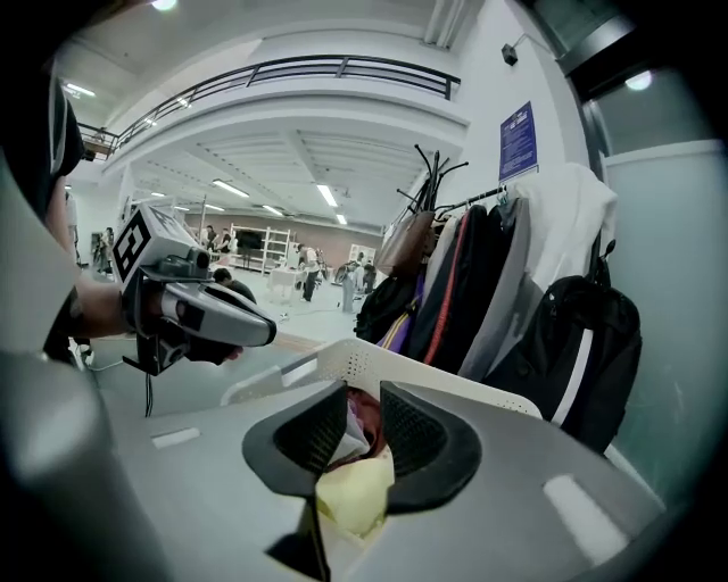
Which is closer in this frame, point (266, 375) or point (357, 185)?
point (266, 375)

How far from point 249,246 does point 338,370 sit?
601.7cm

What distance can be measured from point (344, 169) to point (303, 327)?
9.654 feet

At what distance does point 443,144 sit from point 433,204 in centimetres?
121.6

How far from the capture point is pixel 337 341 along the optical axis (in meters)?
0.314

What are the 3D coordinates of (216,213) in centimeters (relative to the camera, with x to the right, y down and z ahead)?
(-478.3, -268.2, 429.6)

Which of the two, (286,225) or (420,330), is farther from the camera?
(286,225)

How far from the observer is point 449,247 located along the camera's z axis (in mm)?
622

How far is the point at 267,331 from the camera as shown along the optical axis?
141 mm

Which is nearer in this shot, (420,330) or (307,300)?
(420,330)

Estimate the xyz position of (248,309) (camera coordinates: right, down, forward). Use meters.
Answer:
(-0.112, 0.014, 0.149)

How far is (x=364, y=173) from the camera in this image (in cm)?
268.8

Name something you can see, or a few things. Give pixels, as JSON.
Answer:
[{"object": "yellow-green towel", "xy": [352, 495]}]

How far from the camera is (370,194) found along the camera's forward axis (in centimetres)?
356.6

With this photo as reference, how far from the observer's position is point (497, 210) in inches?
18.66

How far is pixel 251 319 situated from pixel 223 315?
0.079ft

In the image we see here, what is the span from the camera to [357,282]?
3.852 metres

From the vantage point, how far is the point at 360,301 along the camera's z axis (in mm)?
4029
